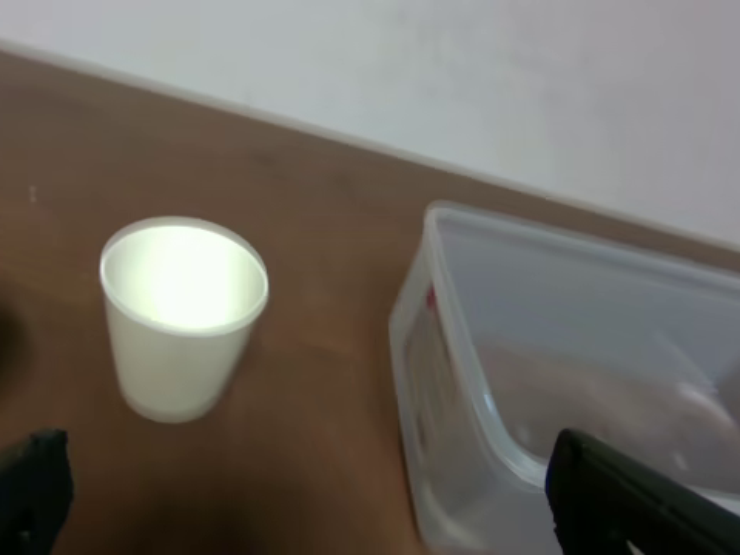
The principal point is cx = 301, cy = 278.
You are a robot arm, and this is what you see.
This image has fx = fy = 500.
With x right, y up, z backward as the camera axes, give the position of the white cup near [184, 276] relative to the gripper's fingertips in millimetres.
(-64, 35, -178)

